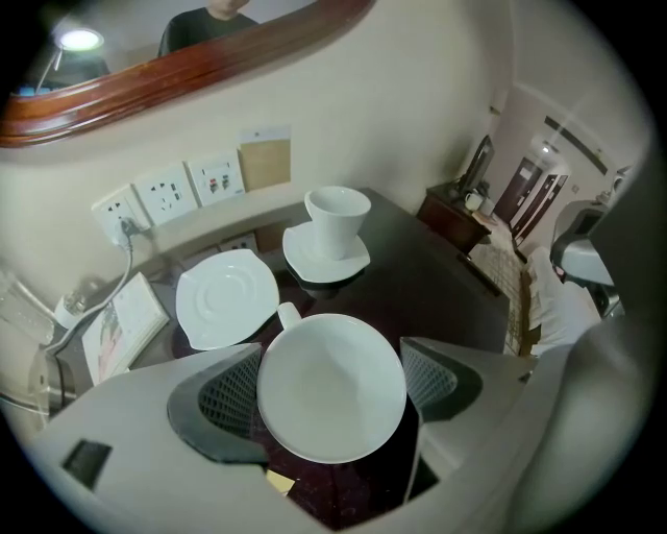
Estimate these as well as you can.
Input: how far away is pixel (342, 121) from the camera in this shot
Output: Roughly 11.5 inches.
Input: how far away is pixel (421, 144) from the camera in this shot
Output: Roughly 20.7 inches.
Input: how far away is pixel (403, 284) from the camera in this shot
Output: Roughly 10.1 inches.
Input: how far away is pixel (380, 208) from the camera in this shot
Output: Roughly 16.5 inches.
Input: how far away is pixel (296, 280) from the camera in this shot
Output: Roughly 9.2 inches.
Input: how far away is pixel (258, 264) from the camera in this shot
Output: Roughly 9.0 inches.
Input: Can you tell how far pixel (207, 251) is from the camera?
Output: Roughly 9.7 inches.
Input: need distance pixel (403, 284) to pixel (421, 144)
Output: Roughly 26.7 inches.
